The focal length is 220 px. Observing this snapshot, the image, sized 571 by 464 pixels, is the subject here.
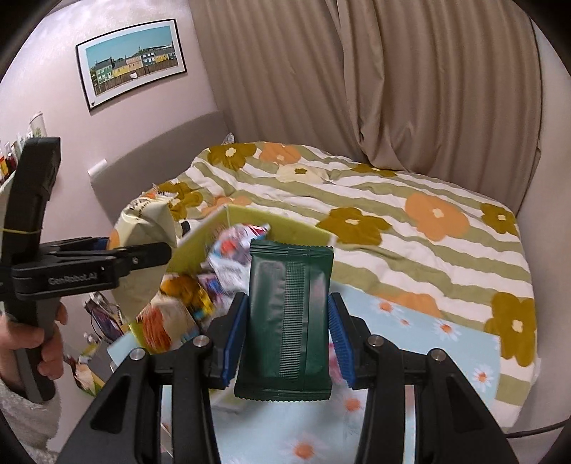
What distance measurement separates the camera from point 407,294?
0.55 m

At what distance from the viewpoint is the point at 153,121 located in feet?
3.41

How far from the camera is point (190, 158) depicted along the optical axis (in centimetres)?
126.8

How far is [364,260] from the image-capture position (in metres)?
0.64

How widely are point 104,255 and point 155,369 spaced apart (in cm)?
9.0

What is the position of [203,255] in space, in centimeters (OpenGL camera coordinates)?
(-17.0, -2.5, -43.0)

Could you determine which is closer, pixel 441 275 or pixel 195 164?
pixel 441 275

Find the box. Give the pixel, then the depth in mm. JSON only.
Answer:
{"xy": [296, 228], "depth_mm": 383}

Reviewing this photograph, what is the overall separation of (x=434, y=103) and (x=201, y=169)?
4.274 ft

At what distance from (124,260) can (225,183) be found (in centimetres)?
107.9

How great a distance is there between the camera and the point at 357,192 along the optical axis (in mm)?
909

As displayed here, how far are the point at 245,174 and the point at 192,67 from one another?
3.269 ft

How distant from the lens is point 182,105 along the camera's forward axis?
1.17 metres

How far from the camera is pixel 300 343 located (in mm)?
101

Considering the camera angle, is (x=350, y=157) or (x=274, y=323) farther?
(x=350, y=157)

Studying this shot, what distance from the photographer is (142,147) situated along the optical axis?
1009 mm

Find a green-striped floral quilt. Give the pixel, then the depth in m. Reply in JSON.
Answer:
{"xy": [410, 200], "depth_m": 0.791}

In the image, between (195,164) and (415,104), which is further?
(195,164)

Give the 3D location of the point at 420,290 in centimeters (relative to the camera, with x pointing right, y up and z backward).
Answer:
(39.9, -13.9, -54.7)

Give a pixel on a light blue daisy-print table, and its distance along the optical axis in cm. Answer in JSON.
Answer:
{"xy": [410, 339], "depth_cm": 29.7}

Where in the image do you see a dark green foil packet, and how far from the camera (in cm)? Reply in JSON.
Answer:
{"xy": [286, 321], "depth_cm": 10.7}
